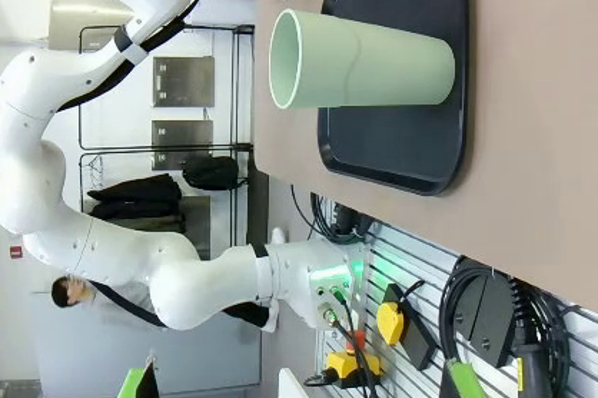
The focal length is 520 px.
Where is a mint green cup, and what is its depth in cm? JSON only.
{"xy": [329, 60], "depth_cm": 40.5}
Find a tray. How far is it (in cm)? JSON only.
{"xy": [408, 148], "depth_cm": 54.5}
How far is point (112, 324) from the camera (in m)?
4.03
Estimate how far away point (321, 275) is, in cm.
97.8
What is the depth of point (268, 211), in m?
4.37
